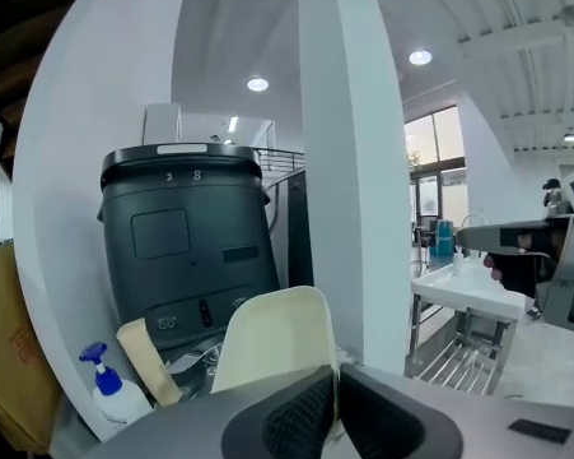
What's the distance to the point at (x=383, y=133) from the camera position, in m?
0.439
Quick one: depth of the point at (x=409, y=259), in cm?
47.5
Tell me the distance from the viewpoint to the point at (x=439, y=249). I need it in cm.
349.3
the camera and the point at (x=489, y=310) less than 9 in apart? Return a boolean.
false
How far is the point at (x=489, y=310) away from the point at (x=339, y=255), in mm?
599
